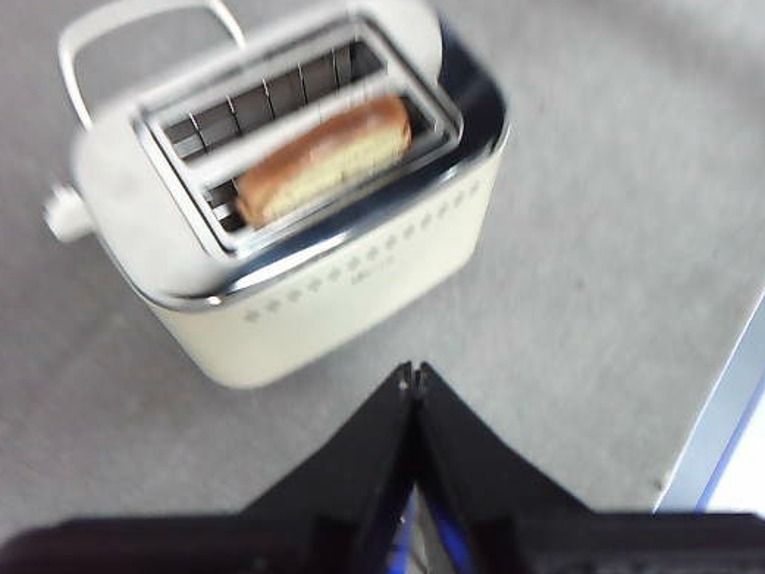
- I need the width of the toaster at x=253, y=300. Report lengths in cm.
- Looks like 25.5 cm.
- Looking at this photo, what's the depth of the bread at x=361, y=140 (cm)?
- Looks like 36.4 cm.
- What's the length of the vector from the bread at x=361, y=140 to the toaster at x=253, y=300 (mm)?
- About 107 mm, straight-line.
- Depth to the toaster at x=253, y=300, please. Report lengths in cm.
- Depth: 37.1 cm.
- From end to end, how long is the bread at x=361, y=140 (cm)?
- It's 10.3 cm long.
